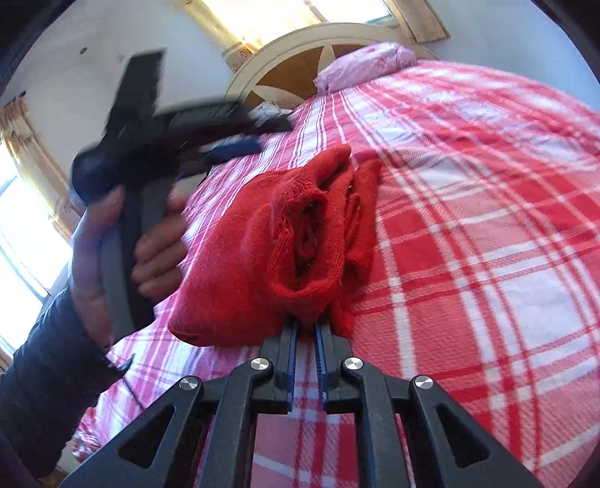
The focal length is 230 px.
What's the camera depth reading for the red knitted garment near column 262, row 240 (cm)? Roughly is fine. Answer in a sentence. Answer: The red knitted garment near column 262, row 240 sits 13 centimetres from the camera.
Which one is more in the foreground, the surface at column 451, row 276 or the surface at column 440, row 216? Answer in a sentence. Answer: Between the surface at column 451, row 276 and the surface at column 440, row 216, the one more in the foreground is the surface at column 451, row 276.
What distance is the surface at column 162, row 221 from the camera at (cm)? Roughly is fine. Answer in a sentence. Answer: From where the picture was taken, the surface at column 162, row 221 is about 13 centimetres away.
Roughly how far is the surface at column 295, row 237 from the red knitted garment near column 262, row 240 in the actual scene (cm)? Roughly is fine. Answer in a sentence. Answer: From the surface at column 295, row 237 to the red knitted garment near column 262, row 240 it is 2 centimetres.
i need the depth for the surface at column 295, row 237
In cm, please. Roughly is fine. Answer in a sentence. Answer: The estimated depth of the surface at column 295, row 237 from the camera is 13 centimetres.
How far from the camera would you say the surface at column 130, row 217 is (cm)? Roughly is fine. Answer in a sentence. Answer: The distance between the lens and the surface at column 130, row 217 is 12 centimetres.
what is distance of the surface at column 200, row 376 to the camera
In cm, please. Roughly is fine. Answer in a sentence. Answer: The surface at column 200, row 376 is at a depth of 18 centimetres.
